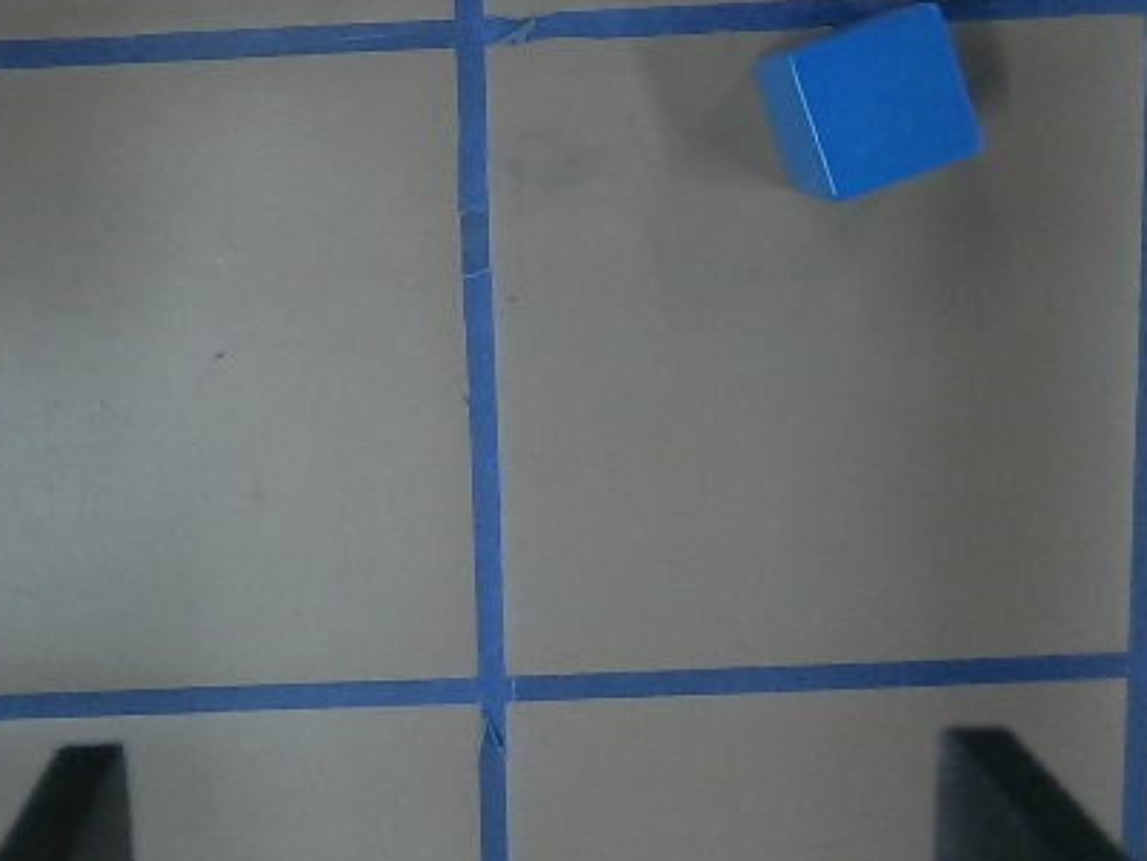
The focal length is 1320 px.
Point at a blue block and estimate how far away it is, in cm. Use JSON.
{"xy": [868, 107], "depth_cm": 41.1}
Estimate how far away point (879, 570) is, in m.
0.48
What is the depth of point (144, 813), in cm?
49.7
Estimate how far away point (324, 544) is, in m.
0.48
